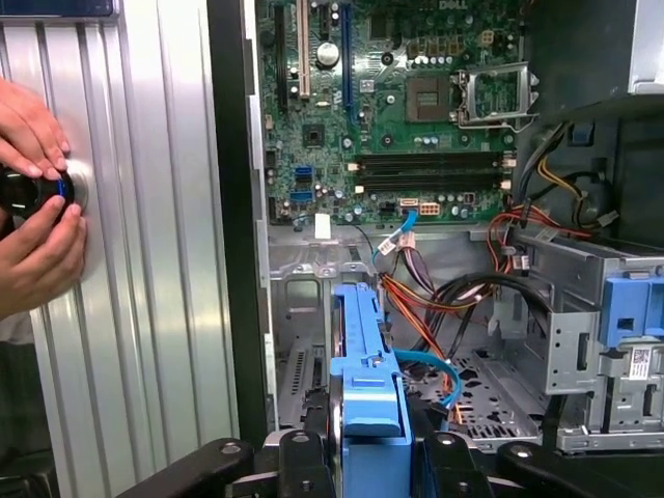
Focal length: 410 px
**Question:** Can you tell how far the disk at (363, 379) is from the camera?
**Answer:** 0.136 metres

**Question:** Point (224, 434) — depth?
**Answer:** 0.473 metres

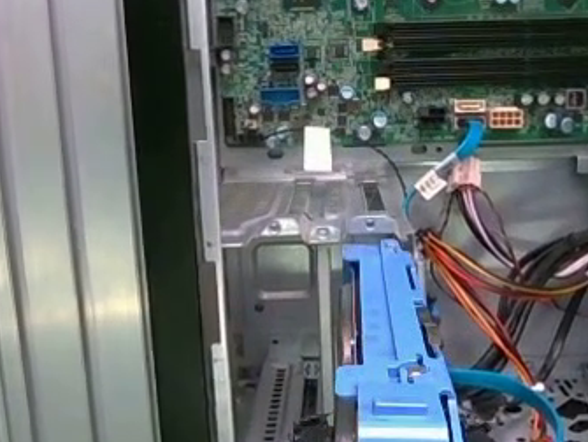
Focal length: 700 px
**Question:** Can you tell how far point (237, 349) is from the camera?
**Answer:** 0.438 metres

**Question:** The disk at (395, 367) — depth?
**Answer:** 0.152 metres

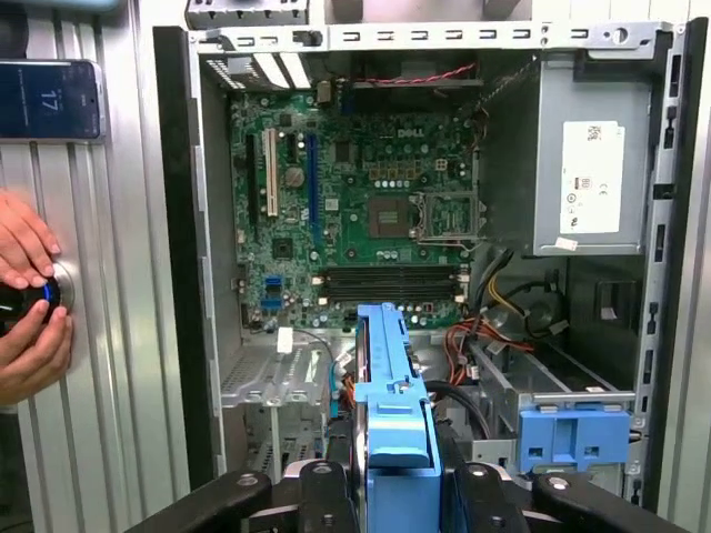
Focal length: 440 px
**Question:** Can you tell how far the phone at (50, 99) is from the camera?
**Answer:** 0.439 metres

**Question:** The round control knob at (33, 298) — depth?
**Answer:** 0.444 metres

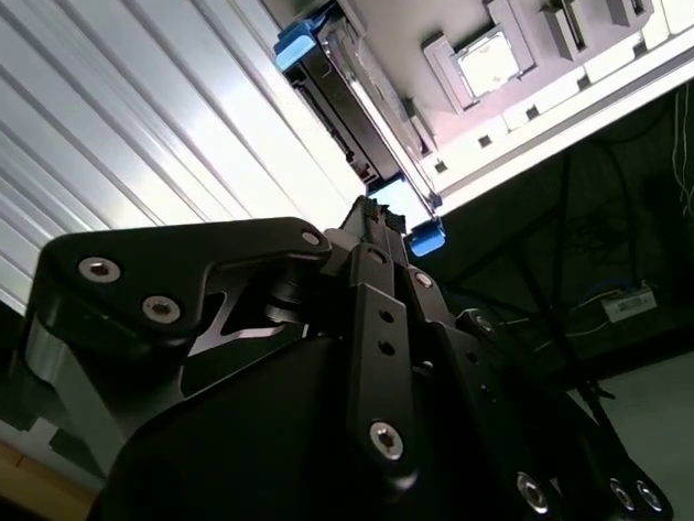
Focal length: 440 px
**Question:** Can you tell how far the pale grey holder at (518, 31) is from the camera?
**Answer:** 0.289 metres

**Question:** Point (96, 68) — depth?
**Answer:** 0.325 metres

